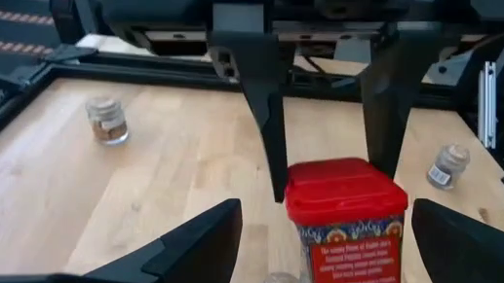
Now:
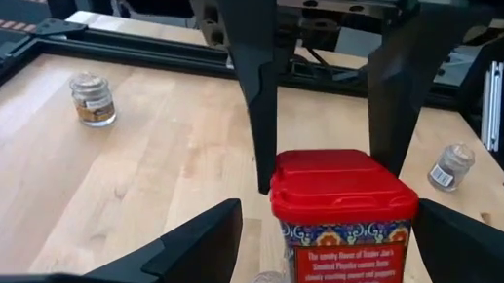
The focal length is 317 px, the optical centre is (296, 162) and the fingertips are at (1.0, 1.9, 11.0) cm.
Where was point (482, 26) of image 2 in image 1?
[452, 47]
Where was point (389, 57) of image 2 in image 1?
[377, 75]
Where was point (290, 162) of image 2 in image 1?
[300, 174]
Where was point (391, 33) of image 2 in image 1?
[377, 55]
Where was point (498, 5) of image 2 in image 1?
[468, 23]
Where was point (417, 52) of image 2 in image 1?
[400, 71]
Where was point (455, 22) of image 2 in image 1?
[429, 46]
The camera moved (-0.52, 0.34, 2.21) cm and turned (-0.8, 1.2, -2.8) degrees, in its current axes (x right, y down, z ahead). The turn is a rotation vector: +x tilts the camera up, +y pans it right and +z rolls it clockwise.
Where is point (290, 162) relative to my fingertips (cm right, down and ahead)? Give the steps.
In image 1: (300, 174)
Lens distortion: small
Without the rotation = (300, 174) rotated by (0.8, -1.2, 2.8) degrees = (293, 170)
Disparity in y = 170 − 162 = 8 px, too small to triangulate
Depth by eye ≈ 12.7 cm
Right of the camera = (x − centre x) × depth ÷ focal length = (290 − 296) × 12.7 ÷ 317 = -0.2 cm
Down from the camera = (y − centre y) × depth ÷ focal length = (162 − 162) × 12.7 ÷ 317 = 0.0 cm
From the fingertips = (right, down, depth) − fingertips = (-0.2, 0.0, 12.7) − (1.0, 1.9, 11.0) = (-1.2, -1.9, 1.7) cm
If I closed now, would that point be between the fingertips? no
